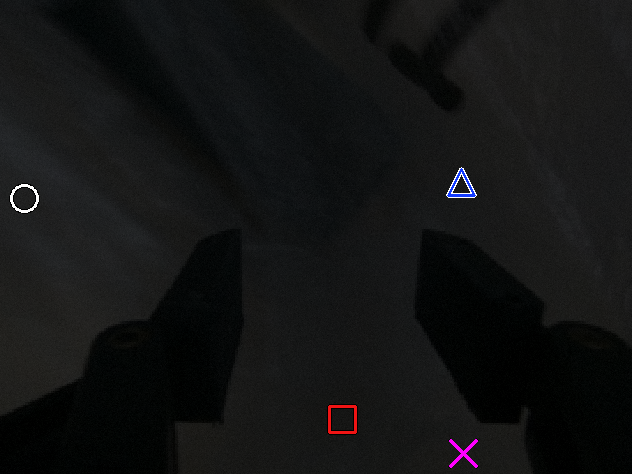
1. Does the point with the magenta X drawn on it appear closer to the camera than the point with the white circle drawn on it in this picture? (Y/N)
N.
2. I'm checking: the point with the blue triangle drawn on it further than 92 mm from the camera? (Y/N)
Y.
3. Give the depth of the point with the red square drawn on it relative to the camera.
172 mm.
